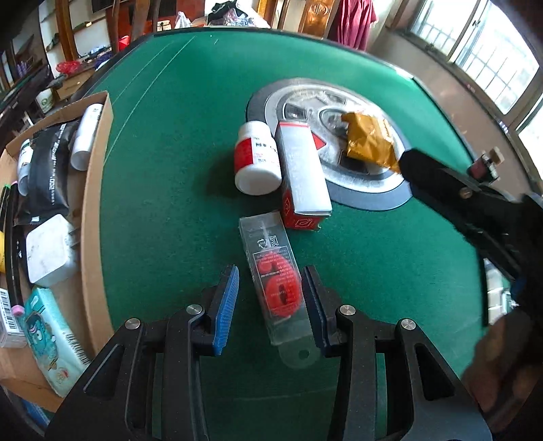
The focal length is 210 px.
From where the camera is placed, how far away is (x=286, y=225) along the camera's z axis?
0.501 ft

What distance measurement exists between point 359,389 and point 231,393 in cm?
10.5

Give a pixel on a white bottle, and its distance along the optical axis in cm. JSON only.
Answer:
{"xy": [256, 158], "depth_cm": 14.0}

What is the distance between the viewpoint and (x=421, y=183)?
7.8 centimetres

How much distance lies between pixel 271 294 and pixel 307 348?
0.165 ft

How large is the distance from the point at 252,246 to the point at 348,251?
78 millimetres

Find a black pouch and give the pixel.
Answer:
(51, 170)

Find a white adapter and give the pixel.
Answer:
[51,251]

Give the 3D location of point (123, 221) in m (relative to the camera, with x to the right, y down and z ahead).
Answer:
(-0.118, 0.000, 0.140)

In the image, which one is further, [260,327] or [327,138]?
[327,138]

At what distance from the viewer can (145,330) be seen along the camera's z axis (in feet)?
0.213

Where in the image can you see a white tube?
(87, 136)

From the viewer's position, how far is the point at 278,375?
0.371 ft

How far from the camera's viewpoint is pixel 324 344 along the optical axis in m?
0.065

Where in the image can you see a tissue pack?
[51, 336]

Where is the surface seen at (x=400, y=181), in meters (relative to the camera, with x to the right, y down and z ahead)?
(0.151, -0.045, 0.204)

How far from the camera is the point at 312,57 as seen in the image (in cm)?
32.4

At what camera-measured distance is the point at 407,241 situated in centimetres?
17.3

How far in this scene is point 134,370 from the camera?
1.72 inches

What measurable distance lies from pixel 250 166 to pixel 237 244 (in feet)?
0.182

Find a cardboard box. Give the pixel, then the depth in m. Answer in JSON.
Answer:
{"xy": [97, 190], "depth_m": 0.137}

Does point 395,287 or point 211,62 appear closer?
point 395,287

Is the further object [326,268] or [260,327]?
[326,268]
